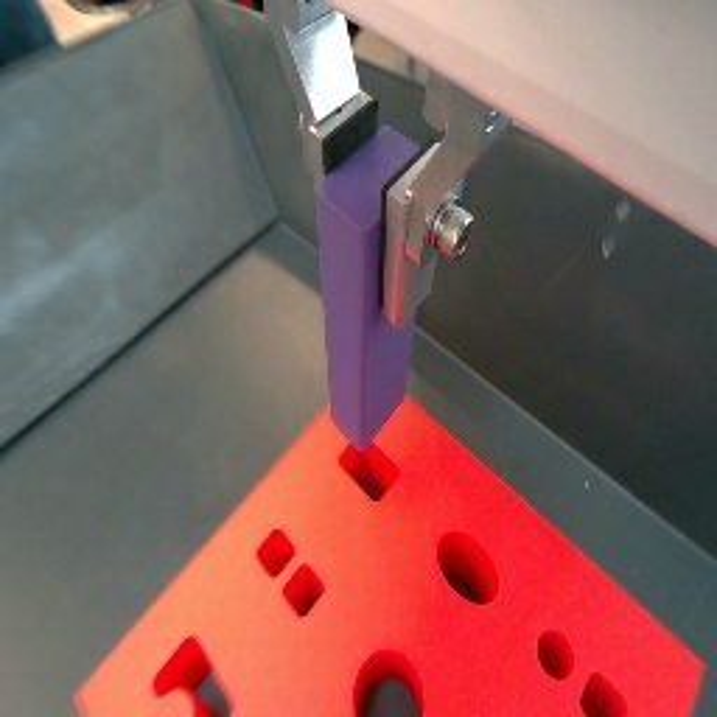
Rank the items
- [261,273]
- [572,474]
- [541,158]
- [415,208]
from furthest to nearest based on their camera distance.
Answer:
1. [261,273]
2. [572,474]
3. [541,158]
4. [415,208]

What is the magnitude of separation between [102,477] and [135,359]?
0.094m

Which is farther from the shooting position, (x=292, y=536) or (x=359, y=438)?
(x=292, y=536)

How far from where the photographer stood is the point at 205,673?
26.2 centimetres

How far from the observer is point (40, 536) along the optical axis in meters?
0.329

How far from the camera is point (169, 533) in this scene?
324mm

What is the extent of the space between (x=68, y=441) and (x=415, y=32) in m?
0.398

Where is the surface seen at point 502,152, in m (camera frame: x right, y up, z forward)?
(0.107, 0.108, 0.305)

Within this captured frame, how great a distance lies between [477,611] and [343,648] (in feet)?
0.243

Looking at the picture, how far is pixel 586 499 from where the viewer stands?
314 millimetres

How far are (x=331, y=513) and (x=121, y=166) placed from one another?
340mm

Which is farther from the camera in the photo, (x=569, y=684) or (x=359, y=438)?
(x=569, y=684)

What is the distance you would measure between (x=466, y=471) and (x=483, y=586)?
0.171 feet

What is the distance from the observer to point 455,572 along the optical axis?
0.280m

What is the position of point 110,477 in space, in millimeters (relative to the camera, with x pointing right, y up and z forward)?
(-194, -72, 350)

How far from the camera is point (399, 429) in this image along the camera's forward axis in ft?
0.973

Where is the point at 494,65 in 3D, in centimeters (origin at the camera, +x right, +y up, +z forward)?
(2.4, 3.6, 7.2)

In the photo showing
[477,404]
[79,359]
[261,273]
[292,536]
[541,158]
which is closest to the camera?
[292,536]

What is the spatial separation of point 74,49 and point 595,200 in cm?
46.9

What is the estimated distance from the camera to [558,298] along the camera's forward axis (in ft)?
1.013

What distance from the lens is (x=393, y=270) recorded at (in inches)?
5.24

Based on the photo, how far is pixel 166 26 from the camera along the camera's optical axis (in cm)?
45.7

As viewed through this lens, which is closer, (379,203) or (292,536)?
(379,203)
